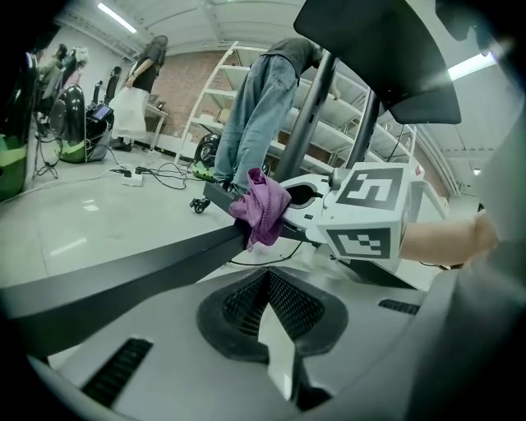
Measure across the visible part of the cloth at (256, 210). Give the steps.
Real size ≈ 7.5 cm
Opposite edges: (238, 200), (281, 224)
Apparent size = sqrt((281 - 238)^2 + (224 - 200)^2) = 49 px
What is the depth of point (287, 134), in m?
1.79
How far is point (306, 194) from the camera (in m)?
0.19
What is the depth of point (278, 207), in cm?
16.3
